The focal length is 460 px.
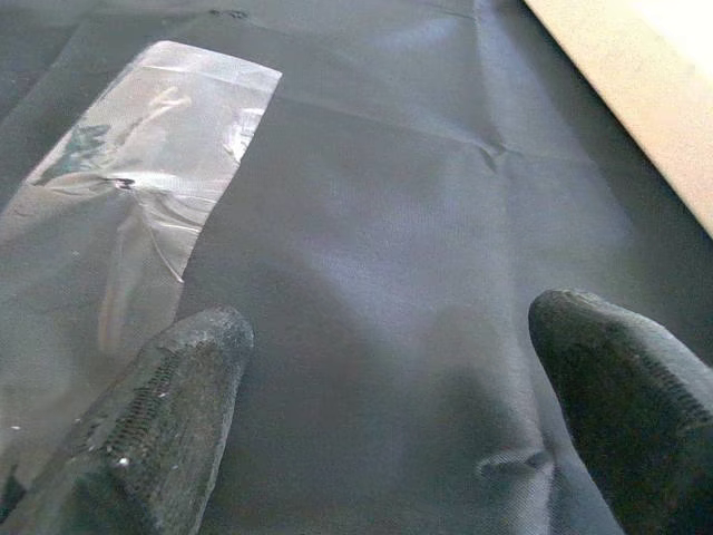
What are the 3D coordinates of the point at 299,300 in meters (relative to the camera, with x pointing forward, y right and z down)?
(0.116, -0.016, 0.006)

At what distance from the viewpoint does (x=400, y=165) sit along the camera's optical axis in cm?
15.4

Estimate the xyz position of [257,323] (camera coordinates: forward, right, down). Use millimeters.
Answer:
(112, -26, 12)

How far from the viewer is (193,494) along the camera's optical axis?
6.9 centimetres

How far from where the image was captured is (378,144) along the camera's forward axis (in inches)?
6.23

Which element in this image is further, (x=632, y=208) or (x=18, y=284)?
(x=632, y=208)

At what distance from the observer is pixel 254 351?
0.349 feet

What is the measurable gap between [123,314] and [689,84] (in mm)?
189

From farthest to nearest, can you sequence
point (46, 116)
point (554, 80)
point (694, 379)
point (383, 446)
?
point (554, 80)
point (46, 116)
point (383, 446)
point (694, 379)

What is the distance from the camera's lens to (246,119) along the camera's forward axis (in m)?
0.15

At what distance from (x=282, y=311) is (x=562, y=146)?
129 millimetres

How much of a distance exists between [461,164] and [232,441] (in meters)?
0.12

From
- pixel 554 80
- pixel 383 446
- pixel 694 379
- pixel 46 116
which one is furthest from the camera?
pixel 554 80

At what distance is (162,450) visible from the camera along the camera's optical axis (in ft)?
0.20

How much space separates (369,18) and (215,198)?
0.12m

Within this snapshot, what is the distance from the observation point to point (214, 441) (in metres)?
0.08

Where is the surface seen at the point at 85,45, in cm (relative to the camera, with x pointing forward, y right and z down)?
(15.8, -9.9, -8.4)

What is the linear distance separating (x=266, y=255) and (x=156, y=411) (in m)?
0.07

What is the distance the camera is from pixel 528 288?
13.2cm

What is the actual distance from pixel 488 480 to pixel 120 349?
8.4 centimetres

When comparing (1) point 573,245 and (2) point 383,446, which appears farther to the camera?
(1) point 573,245

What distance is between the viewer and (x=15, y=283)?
0.332 feet
